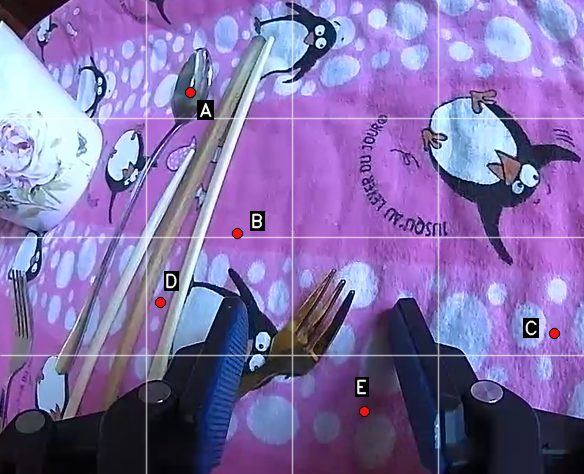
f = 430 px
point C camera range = 0.097 metres
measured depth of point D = 0.176 metres
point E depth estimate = 0.117 metres
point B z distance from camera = 0.170 metres
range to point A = 0.228 metres
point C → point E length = 0.058 metres
